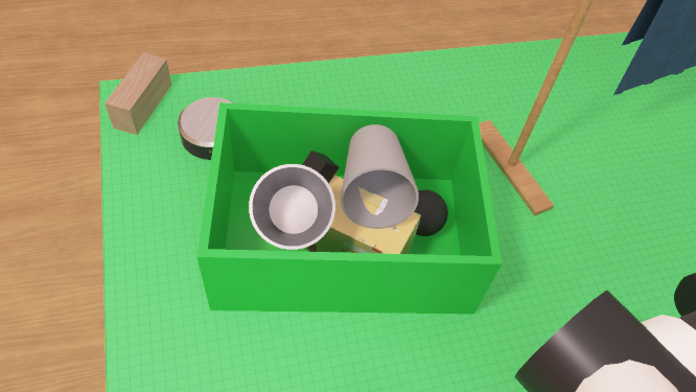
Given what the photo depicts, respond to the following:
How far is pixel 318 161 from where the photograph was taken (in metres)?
0.71

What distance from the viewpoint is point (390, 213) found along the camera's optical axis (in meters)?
0.71

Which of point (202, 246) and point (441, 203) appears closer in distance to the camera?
point (202, 246)

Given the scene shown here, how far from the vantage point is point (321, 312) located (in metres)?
0.72

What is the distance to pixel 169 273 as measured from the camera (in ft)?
2.42

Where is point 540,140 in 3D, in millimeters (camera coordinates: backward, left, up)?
(-896, -276, 79)

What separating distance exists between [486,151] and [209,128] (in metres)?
0.37

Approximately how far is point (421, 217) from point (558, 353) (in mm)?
299

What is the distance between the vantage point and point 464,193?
76.5 cm

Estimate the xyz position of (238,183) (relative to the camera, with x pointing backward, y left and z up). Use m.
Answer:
(-0.812, 0.137, 0.016)

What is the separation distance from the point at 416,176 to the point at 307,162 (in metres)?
0.18

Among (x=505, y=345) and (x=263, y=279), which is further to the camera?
(x=505, y=345)

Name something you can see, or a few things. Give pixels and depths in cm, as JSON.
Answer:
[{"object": "cube", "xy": [321, 164], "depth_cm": 70.3}, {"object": "ball", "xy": [431, 212], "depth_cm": 74.4}, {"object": "cup", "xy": [388, 185], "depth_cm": 73.7}, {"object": "block", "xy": [138, 93], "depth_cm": 82.7}]

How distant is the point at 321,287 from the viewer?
2.210 feet

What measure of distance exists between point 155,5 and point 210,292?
150.1 cm

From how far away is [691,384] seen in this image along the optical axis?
1.484 ft

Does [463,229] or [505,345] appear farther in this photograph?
[463,229]

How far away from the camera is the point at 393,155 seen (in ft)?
2.22
